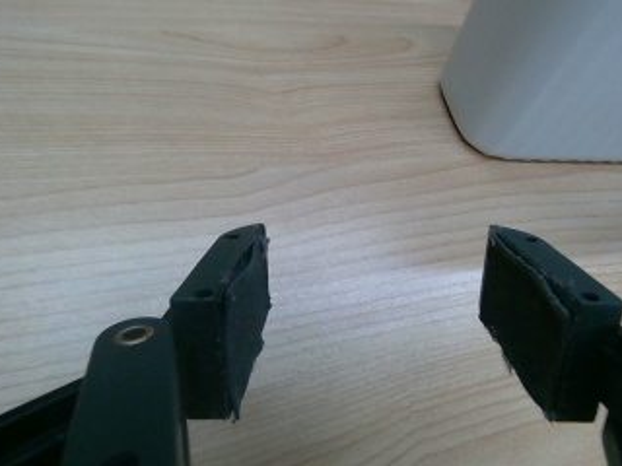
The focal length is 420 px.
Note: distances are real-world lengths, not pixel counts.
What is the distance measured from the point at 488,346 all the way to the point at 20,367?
15.2cm

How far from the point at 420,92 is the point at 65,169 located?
0.173 m

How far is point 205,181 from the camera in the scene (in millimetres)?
172

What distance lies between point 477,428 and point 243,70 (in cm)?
18.7

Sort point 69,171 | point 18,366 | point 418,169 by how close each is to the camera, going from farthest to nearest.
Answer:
point 418,169, point 69,171, point 18,366

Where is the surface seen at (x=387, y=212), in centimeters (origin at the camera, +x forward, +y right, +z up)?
(17.8, 3.3, 0.9)

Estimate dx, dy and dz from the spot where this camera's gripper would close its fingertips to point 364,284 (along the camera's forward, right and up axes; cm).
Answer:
(4.5, 0.4, -1.2)

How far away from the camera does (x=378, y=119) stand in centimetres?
20.9

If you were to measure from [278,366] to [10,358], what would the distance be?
0.078 meters

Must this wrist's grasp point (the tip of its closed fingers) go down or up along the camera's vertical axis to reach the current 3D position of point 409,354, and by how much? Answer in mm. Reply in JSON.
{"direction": "down", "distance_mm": 35}

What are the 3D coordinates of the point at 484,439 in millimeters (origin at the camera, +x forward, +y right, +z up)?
(134, 57, -68)

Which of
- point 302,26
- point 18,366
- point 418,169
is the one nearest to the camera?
point 18,366

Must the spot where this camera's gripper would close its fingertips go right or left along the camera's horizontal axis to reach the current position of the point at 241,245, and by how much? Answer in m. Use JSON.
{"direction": "left", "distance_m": 0.031}

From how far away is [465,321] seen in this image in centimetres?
15.6

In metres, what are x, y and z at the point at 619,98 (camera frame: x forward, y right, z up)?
(0.174, 0.134, 0.059)

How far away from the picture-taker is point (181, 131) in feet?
0.605

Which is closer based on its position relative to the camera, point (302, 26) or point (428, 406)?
point (428, 406)

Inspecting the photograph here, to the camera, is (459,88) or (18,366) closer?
(18,366)

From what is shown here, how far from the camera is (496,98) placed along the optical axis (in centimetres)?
18.2

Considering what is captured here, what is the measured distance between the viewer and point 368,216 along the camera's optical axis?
175mm

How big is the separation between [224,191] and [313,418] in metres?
0.092

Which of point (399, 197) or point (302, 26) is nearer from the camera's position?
point (399, 197)

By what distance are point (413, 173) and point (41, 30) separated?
0.187 meters

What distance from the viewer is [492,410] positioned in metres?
0.139

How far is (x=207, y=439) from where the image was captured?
0.402 ft

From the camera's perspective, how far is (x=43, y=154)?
0.549ft

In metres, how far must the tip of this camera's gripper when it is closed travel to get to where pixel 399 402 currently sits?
0.055
